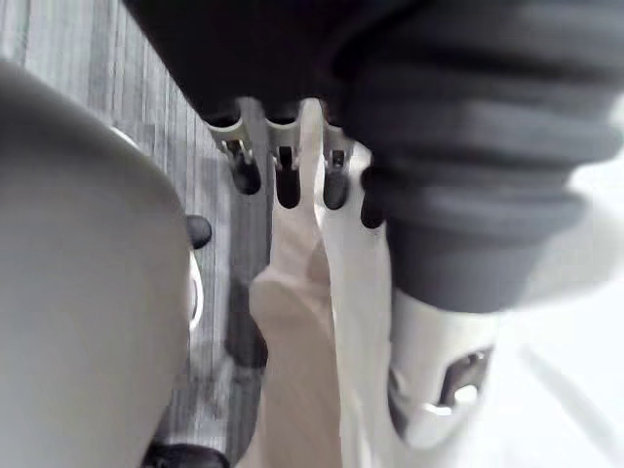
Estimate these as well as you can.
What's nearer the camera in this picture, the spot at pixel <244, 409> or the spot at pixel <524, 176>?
the spot at pixel <524, 176>

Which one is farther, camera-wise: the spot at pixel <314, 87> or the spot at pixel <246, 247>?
the spot at pixel <246, 247>

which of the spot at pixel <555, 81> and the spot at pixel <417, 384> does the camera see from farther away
the spot at pixel <417, 384>

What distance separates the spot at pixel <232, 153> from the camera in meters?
0.125 m

